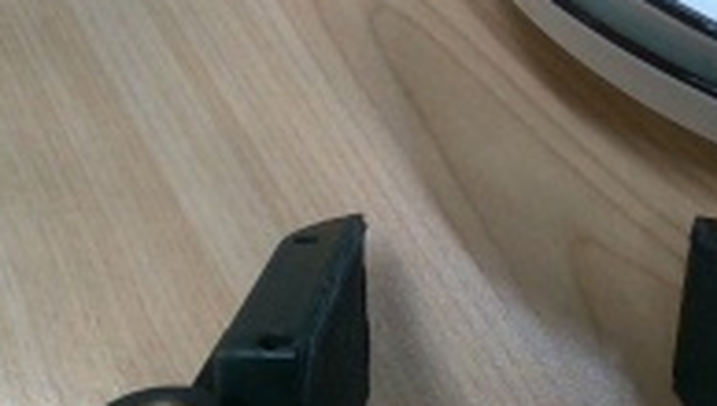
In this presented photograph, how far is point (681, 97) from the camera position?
3.73 inches

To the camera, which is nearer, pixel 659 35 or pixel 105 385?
pixel 659 35

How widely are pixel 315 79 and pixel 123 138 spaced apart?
0.03 meters

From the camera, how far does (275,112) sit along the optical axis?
0.14 m

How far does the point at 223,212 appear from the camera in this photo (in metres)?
0.13

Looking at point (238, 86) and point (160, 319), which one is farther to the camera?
point (238, 86)

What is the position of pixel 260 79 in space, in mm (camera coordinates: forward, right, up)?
(141, -16, 21)

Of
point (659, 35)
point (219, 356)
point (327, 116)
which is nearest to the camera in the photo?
point (219, 356)

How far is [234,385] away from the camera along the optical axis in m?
0.07

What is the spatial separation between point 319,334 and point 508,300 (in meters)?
0.05

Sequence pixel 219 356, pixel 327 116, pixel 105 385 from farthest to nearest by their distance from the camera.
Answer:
pixel 327 116
pixel 105 385
pixel 219 356

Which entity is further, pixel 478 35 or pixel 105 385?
pixel 478 35

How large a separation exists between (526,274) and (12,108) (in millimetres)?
90

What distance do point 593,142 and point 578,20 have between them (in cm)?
3.3

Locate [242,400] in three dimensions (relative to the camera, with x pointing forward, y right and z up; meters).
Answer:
(0.069, -0.010, -0.017)

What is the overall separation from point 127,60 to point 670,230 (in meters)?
0.10

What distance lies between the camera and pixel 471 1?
14.6 centimetres

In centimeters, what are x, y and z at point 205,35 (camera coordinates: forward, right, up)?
(14.8, -2.7, 3.0)

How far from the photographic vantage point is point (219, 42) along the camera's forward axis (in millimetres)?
147

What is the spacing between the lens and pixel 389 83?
5.41 inches

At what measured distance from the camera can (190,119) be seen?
13.7 cm

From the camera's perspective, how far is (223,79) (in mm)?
142

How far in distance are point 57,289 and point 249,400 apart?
6.3cm
